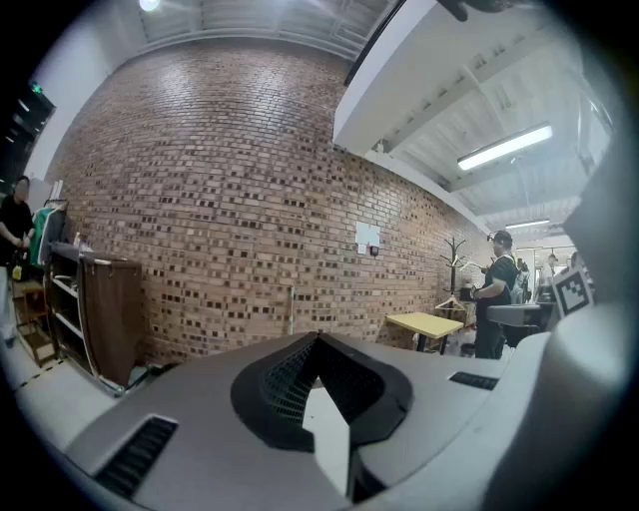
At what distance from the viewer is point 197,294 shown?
3.192 feet

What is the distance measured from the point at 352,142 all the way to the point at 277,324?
6.273 feet

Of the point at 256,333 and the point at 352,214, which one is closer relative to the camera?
the point at 256,333

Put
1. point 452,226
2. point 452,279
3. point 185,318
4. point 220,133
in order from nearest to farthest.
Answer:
point 185,318
point 220,133
point 452,279
point 452,226

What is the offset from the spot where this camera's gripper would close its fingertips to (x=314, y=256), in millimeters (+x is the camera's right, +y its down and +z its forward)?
(-58, -39, 1175)

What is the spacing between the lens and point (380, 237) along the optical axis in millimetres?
1521

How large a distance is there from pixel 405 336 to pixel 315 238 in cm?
165.0

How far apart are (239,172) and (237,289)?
994mm

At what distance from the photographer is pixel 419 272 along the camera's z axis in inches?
67.02

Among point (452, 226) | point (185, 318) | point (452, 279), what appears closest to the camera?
point (185, 318)

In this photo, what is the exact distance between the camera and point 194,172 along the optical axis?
98.7cm

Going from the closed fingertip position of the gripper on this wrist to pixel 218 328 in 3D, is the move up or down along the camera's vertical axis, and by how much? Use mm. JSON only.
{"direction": "down", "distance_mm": 539}

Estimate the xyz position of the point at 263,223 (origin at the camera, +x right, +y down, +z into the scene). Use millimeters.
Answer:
(-461, -263, 1168)

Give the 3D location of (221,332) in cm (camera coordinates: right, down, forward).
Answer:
(-79.6, 62.8, 101.1)

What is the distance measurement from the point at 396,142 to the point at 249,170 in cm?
172.8

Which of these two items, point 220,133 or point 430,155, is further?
point 430,155

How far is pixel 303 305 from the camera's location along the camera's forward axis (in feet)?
4.050

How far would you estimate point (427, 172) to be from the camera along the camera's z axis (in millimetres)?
1931

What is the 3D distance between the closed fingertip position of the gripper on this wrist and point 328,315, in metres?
1.293

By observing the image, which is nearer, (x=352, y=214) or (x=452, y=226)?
(x=352, y=214)

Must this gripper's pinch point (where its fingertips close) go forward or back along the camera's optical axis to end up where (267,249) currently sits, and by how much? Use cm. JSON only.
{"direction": "forward", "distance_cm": 105.9}

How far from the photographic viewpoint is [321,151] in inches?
53.70

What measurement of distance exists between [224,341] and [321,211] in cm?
140.5

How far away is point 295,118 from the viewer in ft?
4.243

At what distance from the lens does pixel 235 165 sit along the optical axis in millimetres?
1105

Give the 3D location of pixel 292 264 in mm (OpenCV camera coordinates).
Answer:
(-229, 80, 1225)

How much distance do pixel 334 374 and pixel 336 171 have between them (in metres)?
1.622
